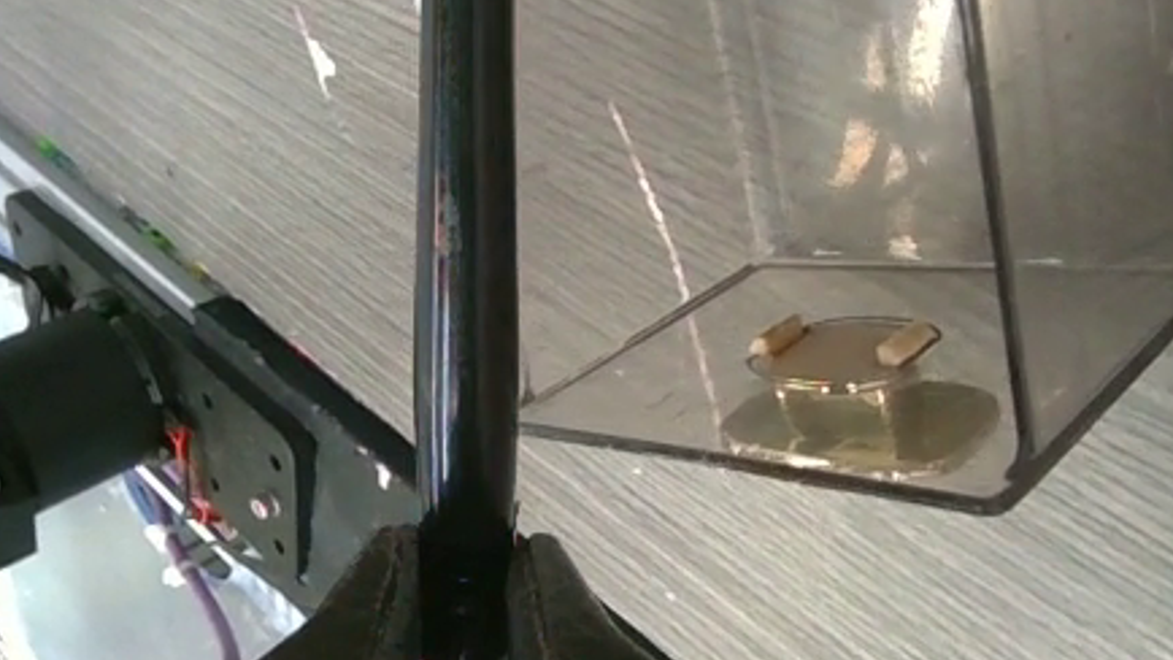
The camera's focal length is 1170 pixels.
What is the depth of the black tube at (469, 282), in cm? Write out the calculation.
Real size: about 1.1 cm
Endpoints: (417, 282), (514, 282)
Size in the image = 514 - 417 = 97 px
Distance = focal length * real size / size in the image = 1170 * 1.1 / 97 = 13.3 cm
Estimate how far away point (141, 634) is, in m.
0.613
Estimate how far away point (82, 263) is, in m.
0.441
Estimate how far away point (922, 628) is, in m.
0.225
